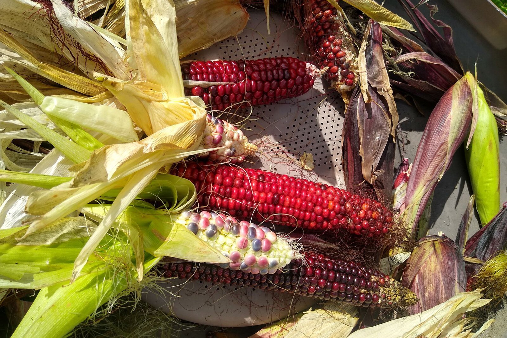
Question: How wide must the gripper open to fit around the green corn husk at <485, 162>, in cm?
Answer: 2.7

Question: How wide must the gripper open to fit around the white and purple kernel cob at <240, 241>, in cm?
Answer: 3.1

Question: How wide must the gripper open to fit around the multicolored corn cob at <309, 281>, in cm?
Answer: 2.8

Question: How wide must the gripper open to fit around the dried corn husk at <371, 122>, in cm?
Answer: 3.9

